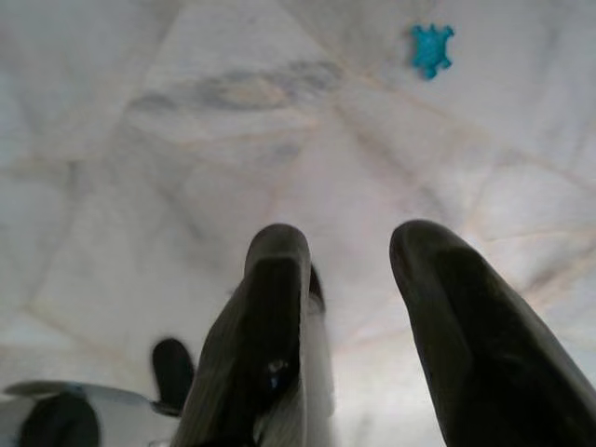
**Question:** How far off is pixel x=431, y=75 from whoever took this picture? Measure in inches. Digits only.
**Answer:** 24.3

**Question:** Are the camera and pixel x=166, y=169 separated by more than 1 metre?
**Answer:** no

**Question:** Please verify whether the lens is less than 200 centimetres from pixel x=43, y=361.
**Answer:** yes

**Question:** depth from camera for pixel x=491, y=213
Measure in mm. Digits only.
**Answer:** 619

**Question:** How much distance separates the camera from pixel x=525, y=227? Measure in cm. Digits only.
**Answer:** 61.6

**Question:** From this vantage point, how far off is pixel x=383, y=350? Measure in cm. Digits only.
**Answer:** 62.1

